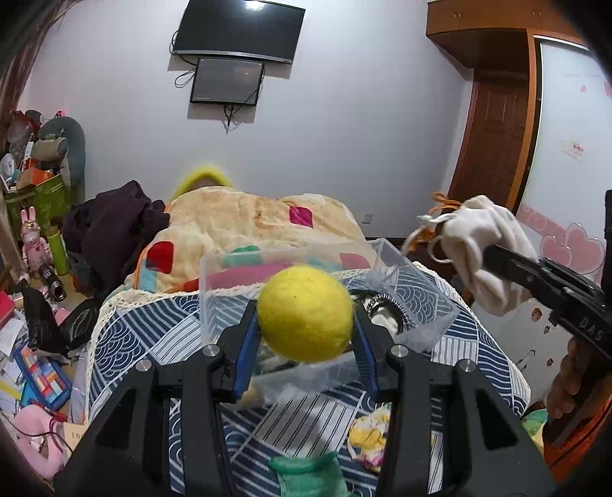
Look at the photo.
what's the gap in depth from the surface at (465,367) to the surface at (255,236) 0.60 metres
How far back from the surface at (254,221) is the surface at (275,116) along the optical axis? 0.60 metres
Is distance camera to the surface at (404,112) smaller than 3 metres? yes
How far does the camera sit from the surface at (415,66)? 1.34 metres
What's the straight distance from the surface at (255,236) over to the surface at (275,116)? 1.02 metres
